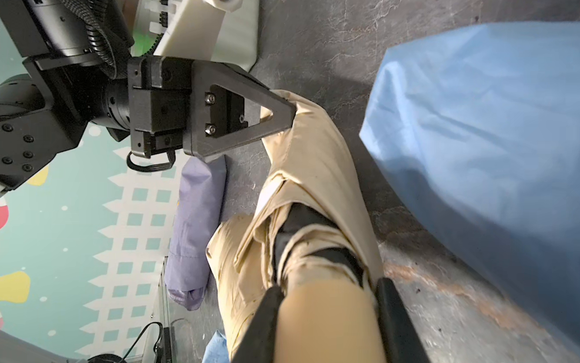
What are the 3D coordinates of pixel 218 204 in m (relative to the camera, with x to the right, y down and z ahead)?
(-0.097, 0.027, 0.432)

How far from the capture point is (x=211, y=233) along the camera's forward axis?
1.418ft

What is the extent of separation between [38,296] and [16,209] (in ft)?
0.659

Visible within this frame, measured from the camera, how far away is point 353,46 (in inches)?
8.03

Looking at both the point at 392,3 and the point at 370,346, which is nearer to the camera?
the point at 370,346

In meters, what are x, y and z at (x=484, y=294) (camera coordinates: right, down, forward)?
(0.077, 0.041, 0.113)

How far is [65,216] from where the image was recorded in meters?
0.713

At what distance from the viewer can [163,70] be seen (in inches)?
8.06

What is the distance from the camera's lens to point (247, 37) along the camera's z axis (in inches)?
14.68

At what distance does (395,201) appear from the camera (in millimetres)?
157

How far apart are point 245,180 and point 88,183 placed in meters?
0.508

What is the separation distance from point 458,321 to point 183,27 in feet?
0.799

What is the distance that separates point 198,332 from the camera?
0.467 meters

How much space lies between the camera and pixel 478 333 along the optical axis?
11.5 centimetres

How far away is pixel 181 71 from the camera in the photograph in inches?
8.44

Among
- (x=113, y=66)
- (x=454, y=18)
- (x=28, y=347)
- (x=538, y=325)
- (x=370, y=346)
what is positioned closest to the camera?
(x=370, y=346)

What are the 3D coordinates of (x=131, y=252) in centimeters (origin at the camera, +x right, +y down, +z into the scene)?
(-38.5, 15.6, 80.0)

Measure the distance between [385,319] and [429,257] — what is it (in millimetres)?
70

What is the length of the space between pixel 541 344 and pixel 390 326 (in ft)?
0.212

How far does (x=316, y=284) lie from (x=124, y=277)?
86.8 centimetres

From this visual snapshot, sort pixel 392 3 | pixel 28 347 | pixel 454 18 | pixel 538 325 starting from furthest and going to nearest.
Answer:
pixel 28 347 > pixel 392 3 > pixel 454 18 > pixel 538 325

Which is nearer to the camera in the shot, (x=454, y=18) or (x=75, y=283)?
(x=454, y=18)

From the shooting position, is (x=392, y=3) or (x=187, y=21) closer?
(x=392, y=3)
